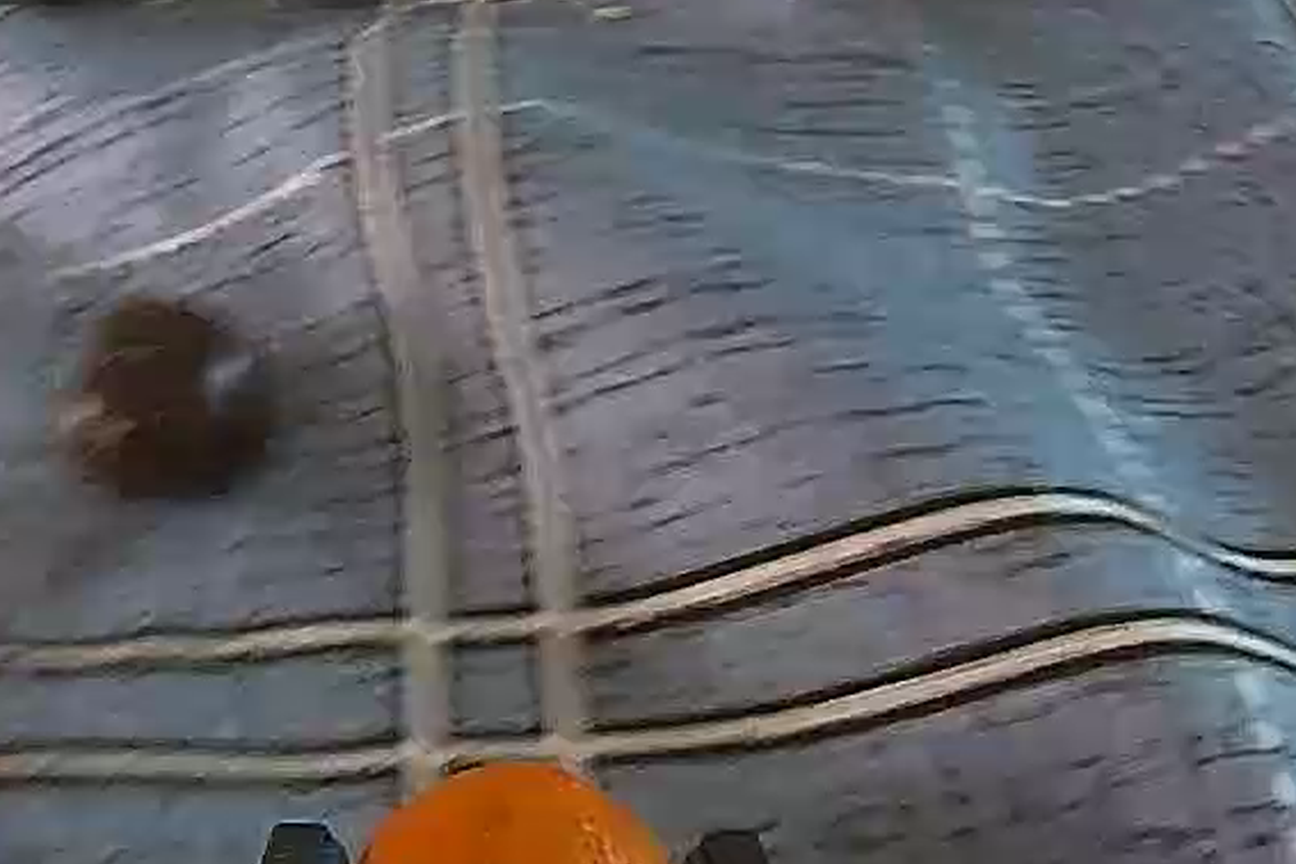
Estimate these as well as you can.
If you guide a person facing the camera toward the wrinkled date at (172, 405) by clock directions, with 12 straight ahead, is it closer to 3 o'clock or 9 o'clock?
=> 3 o'clock
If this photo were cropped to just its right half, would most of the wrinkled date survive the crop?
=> No
